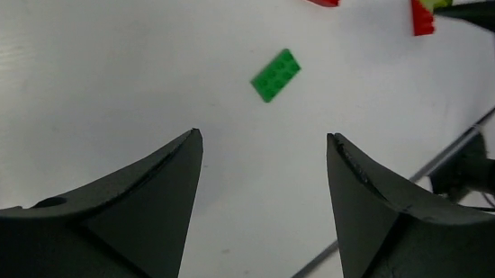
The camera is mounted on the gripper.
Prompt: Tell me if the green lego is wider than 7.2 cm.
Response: Nope.

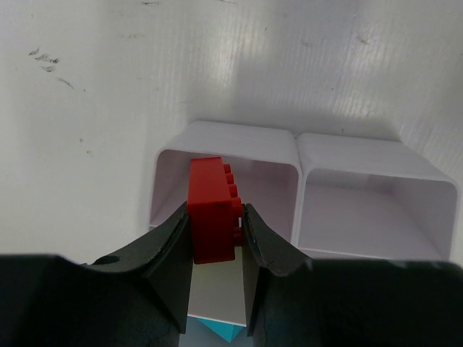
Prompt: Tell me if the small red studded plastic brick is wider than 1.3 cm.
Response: Yep.

